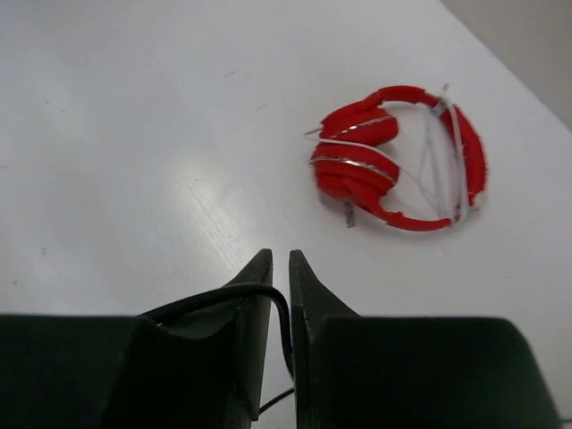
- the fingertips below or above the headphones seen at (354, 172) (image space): Below.
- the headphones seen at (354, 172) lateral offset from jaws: Right by 6.3 cm.
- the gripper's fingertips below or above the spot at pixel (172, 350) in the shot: Above.
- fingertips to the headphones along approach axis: 16.8 cm.
